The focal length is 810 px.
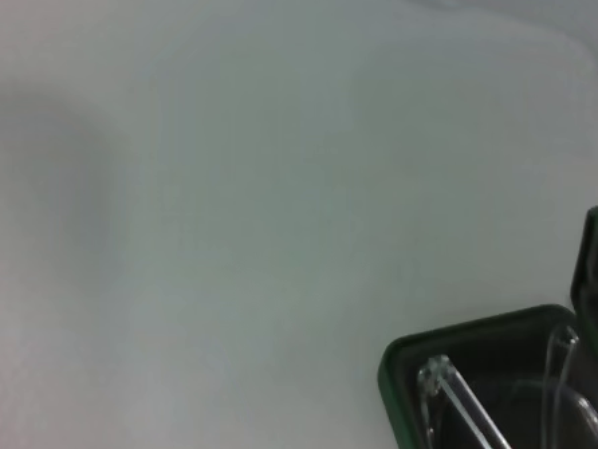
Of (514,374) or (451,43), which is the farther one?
(451,43)

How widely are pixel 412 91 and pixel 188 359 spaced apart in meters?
0.14

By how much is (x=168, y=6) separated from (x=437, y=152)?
0.394 ft

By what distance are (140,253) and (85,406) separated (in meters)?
0.05

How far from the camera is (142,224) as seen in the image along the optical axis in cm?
26.0

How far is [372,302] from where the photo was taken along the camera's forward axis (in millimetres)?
251

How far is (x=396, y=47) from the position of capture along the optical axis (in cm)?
31.6

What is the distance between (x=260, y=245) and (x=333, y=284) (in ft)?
0.09

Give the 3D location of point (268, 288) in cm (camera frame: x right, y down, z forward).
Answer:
(-0.9, 2.0, 25.1)

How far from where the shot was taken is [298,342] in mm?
241

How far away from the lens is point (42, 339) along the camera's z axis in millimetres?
235

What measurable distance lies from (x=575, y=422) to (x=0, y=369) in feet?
0.52

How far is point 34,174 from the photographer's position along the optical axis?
0.878ft

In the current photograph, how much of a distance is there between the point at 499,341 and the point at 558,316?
1.8 centimetres

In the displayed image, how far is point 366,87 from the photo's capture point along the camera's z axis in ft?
0.99

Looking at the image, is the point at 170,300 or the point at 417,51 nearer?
the point at 170,300

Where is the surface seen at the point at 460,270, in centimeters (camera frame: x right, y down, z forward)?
(5.2, 1.5, 26.1)

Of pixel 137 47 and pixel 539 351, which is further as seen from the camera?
pixel 137 47

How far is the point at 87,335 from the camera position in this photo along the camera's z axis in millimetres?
237

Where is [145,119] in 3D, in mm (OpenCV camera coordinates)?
(-53, -36, 284)

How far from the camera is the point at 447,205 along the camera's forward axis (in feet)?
0.90
